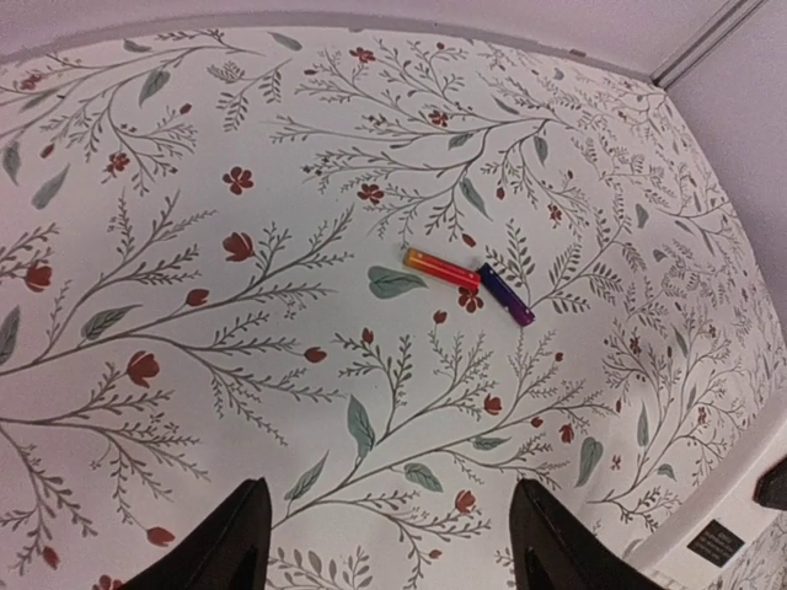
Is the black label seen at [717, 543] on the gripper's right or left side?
right
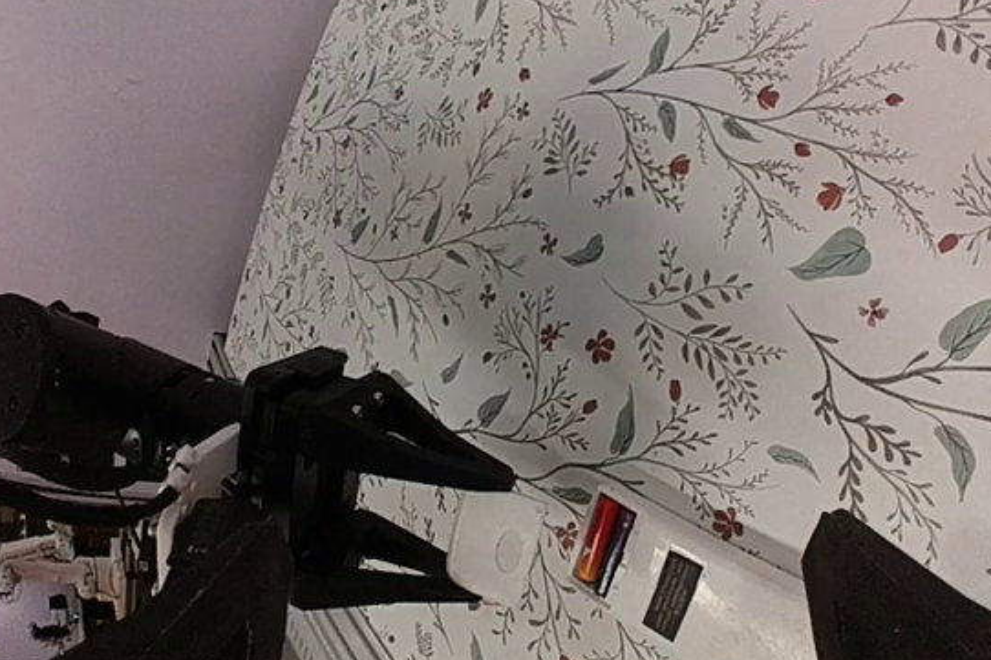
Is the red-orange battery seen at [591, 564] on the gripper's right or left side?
right
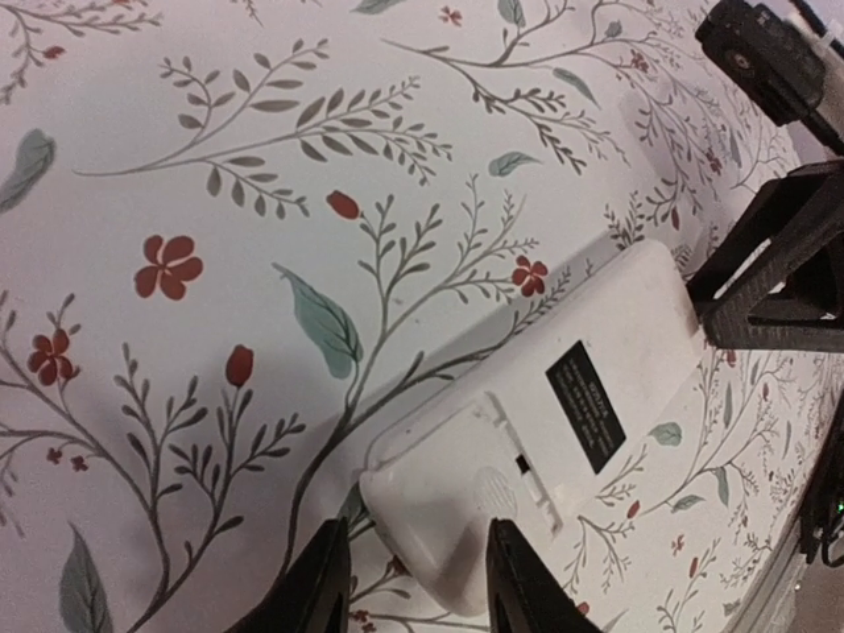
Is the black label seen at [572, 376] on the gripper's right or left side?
right
